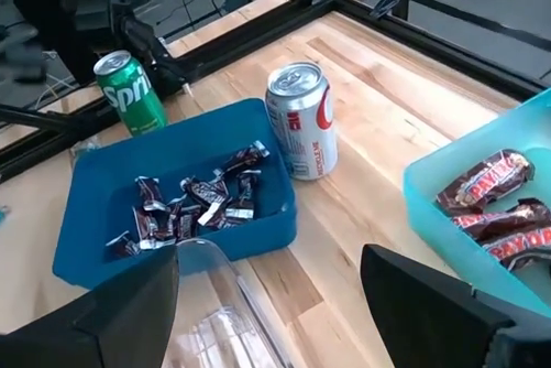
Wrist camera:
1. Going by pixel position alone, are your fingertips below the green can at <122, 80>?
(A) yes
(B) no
A
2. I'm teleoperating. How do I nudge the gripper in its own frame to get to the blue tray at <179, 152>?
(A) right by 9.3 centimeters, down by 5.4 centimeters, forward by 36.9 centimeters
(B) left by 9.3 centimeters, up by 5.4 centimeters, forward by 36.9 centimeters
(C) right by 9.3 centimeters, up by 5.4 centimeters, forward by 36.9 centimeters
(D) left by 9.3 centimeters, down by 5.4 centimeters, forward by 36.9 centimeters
D
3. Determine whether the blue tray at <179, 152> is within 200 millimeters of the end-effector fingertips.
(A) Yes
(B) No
B
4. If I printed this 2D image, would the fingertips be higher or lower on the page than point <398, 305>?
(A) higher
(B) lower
A
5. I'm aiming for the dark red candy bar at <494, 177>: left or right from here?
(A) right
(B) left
A
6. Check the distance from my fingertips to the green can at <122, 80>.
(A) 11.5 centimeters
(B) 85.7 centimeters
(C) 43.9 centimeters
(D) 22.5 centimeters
C
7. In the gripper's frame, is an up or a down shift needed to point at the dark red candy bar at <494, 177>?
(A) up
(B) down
B
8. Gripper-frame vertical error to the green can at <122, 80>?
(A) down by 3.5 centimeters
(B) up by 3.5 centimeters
B
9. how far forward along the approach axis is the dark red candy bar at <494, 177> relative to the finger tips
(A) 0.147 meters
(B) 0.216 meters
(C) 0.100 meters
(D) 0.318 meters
B
